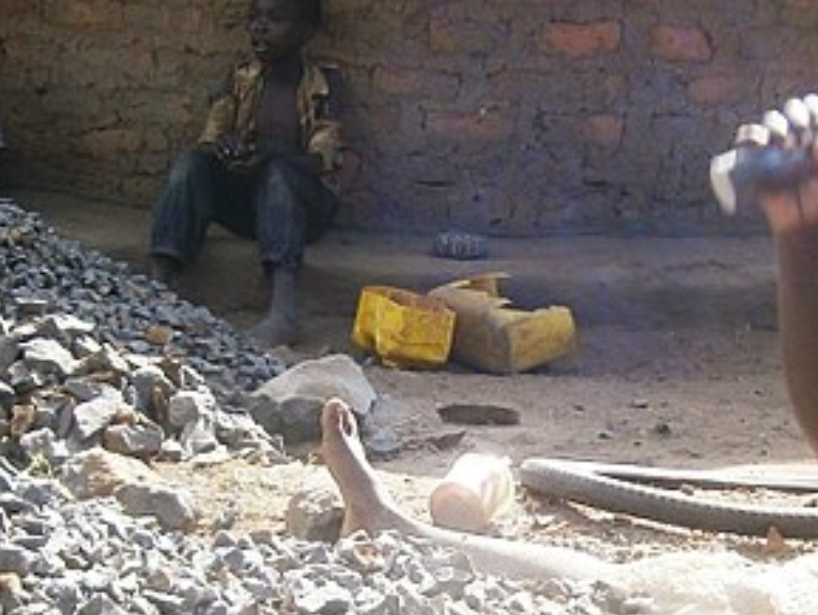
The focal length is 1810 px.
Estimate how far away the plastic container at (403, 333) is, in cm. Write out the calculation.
Edge pixels: (351, 329), (454, 329)
Actual size ≈ 34.8 cm
Apparent size = 454 − 351 = 103 px
Distance from the camera = focal length × actual size ÷ apparent size = 1810 × 34.8 ÷ 103 = 611.5 cm
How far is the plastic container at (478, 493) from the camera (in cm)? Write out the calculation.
Edge pixels: (429, 495), (517, 495)
Actual size ≈ 20.0 cm
Apparent size = 517 − 429 = 88 px
Distance from the camera = focal length × actual size ÷ apparent size = 1810 × 20.0 ÷ 88 = 411.4 cm
